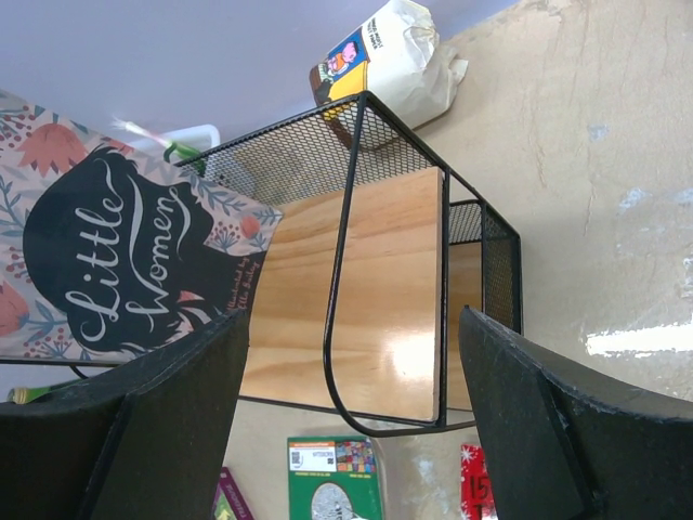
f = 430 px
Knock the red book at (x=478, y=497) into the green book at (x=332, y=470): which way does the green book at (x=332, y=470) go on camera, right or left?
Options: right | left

left

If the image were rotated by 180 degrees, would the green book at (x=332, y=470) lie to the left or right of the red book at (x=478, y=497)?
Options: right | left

right

